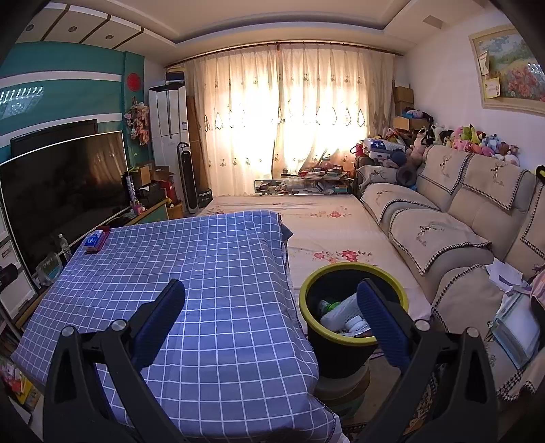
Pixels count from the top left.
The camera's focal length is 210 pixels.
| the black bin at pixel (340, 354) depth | 34.2 cm |
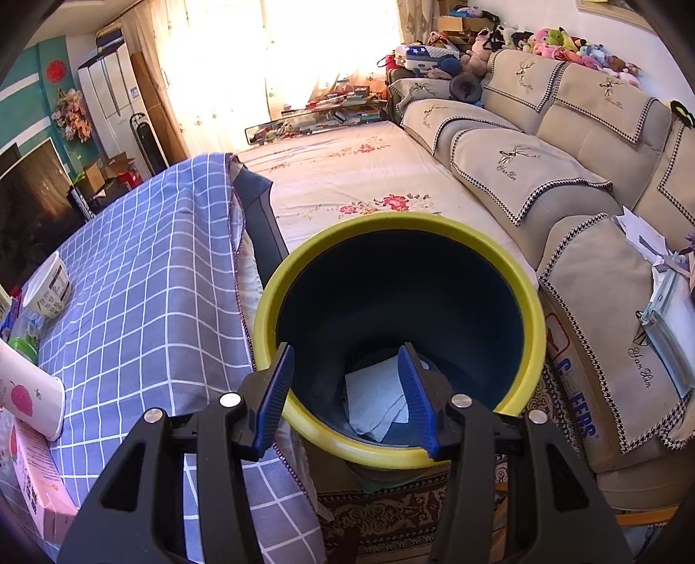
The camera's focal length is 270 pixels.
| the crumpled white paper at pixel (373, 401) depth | 37.6 cm |
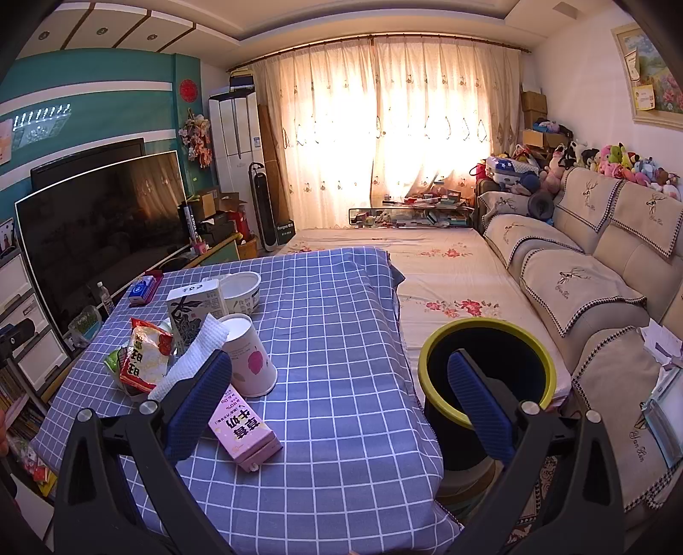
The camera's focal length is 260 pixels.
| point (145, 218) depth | 154.6 cm |
